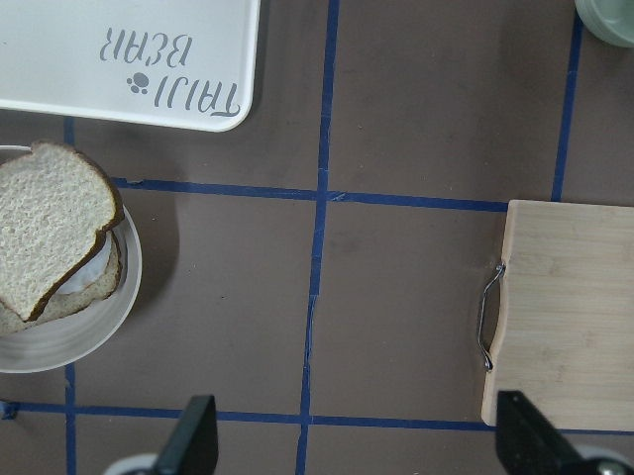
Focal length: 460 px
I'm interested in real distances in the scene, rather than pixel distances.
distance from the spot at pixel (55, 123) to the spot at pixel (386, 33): 32.6 cm.
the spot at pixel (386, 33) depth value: 43.8 cm.
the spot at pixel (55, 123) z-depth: 43.8 cm.
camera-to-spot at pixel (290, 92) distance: 44.2 cm.
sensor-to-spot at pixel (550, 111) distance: 45.4 cm.
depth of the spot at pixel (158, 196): 45.1 cm.
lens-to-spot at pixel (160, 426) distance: 48.5 cm.
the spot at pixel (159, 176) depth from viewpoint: 44.9 cm.
